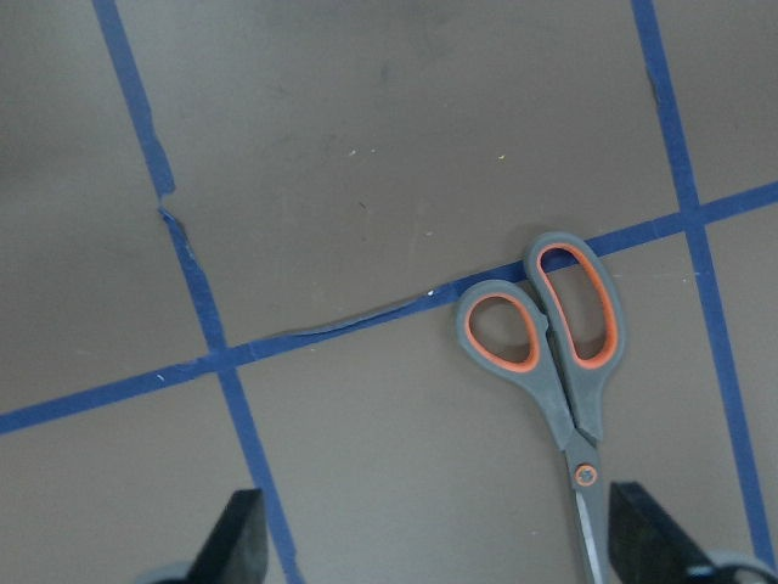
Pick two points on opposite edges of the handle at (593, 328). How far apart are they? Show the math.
Actual span ≈ 3.5 cm
Edges: (554, 342), (624, 319)
Apparent span = √((624 − 554)² + (342 − 319)²) = 74 px
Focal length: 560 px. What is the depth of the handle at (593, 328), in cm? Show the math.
Distance from the camera = focal length × actual span / apparent span = 560 × 3.5 / 74 = 26.5 cm
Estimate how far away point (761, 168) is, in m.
0.271
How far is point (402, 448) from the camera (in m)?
0.284
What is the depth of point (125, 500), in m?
0.283
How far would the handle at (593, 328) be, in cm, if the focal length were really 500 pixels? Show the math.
Distance from the camera = focal length × actual span / apparent span = 500 × 3.5 / 74 = 23.6 cm
